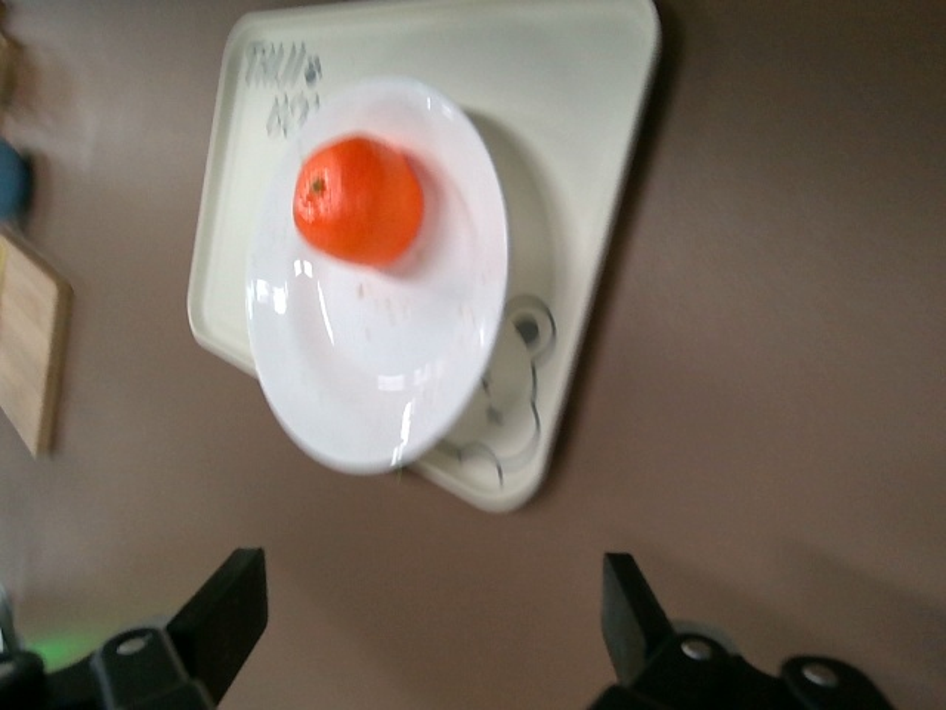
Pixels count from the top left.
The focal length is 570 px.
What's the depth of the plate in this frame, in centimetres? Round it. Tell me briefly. 35 cm from the camera.
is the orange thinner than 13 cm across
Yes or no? Yes.
